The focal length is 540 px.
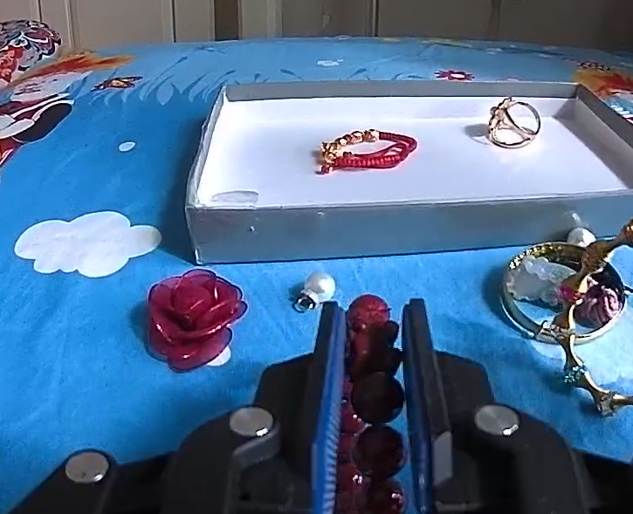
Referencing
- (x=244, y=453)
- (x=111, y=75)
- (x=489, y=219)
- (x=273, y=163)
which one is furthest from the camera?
(x=111, y=75)

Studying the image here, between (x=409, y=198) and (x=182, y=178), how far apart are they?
14.2 centimetres

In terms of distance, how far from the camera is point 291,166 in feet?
1.107

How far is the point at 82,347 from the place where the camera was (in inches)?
8.61

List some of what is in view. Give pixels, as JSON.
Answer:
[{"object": "bangle", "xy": [626, 355]}]

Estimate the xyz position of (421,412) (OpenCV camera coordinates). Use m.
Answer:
(0.016, 0.024, 0.080)

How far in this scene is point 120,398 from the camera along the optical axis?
0.199 metres

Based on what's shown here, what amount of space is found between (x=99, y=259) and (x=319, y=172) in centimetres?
14.3

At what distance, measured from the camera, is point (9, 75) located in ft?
2.085

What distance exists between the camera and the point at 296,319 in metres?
0.235

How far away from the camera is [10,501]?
0.156 metres

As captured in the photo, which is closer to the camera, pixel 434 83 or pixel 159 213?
pixel 159 213

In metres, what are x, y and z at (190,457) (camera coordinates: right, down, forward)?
(-0.017, 0.028, 0.069)

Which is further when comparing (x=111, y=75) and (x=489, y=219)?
(x=111, y=75)

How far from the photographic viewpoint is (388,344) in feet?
0.384

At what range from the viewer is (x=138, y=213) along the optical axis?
0.302m

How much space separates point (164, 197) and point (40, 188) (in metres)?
0.095

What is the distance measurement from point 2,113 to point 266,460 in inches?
18.52
